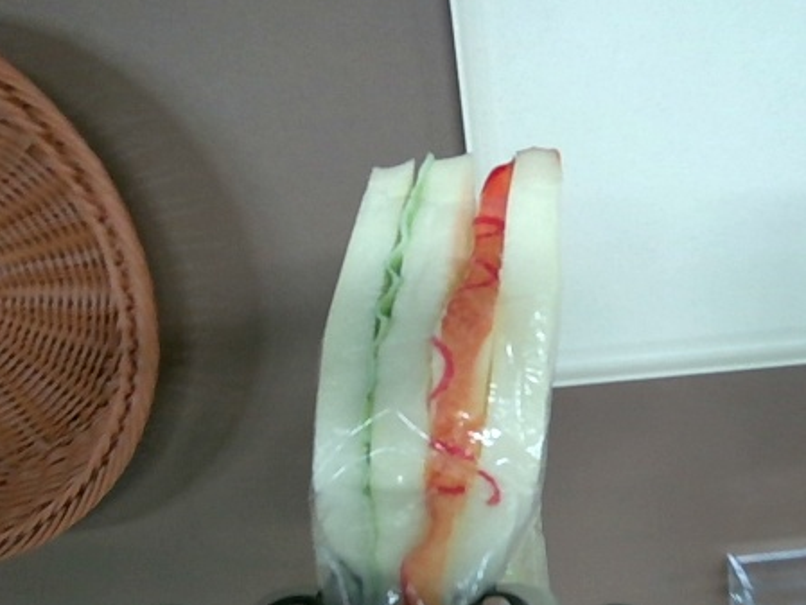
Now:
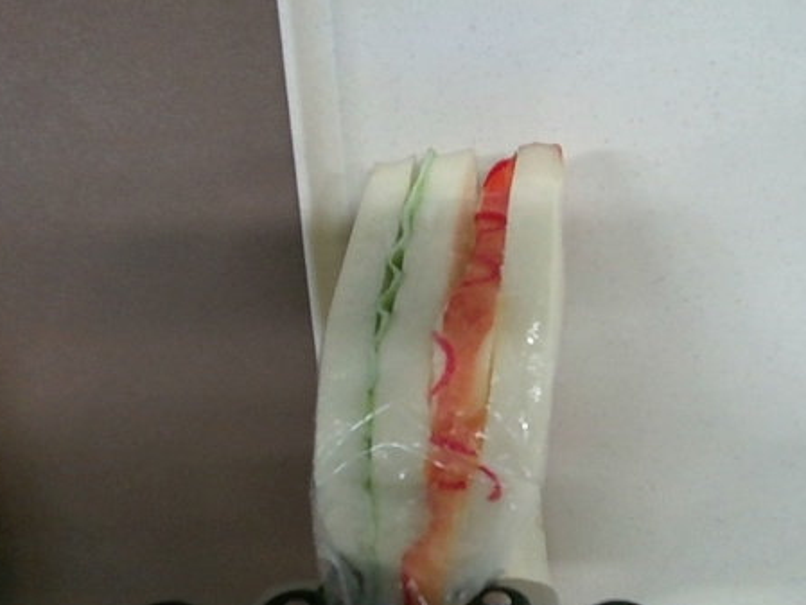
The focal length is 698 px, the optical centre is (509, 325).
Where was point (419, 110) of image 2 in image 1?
[516, 17]
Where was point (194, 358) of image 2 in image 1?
hidden
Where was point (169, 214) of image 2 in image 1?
[372, 87]
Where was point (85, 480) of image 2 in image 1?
[313, 261]
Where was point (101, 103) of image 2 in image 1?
[332, 24]
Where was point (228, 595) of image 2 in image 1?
hidden
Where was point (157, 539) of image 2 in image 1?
hidden
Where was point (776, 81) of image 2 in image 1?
out of view
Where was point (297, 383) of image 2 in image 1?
hidden
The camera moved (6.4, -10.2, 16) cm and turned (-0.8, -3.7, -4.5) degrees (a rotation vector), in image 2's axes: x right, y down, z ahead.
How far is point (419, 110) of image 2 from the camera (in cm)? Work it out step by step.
Same point in image 1: (516, 17)
Lens distortion: small
With the camera's turn undone = (516, 17) rotated by (0.8, 3.7, 4.5) degrees = (586, 7)
Shift in x = 586 - 419 = 167 px
Pixels from centre = 586 - 509 = 77 px
Depth = (focal length × move right - pixels from centre × move ahead) / shift = (698 × 6.4 - 77 × 16) / 167 = (4467.2 - 1232) / 167 = 3235.2 / 167 = 19.4 cm
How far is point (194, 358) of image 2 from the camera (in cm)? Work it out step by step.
Same point in image 1: hidden, so can't triangulate
Depth ≈ 22.0 cm
